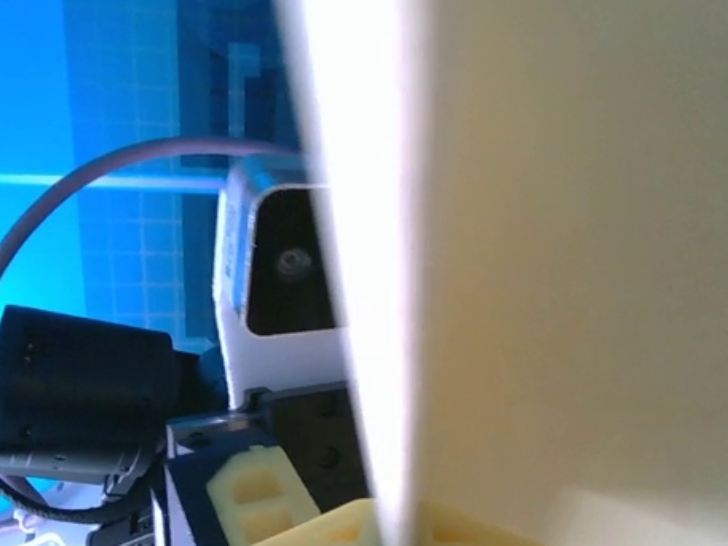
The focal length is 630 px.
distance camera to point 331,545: 3 inches
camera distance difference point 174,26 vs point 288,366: 19 inches
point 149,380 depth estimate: 9 inches
